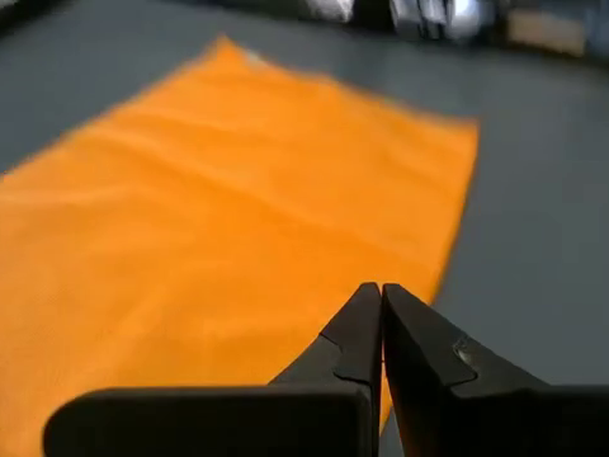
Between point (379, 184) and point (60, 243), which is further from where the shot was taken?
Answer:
That would be point (379, 184).
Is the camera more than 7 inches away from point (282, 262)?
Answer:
yes
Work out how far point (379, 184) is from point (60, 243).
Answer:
About 9.3 inches apart.
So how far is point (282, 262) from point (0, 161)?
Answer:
approx 8.9 inches
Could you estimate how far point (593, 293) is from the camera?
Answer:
11.2 inches.
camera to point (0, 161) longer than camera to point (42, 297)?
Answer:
yes
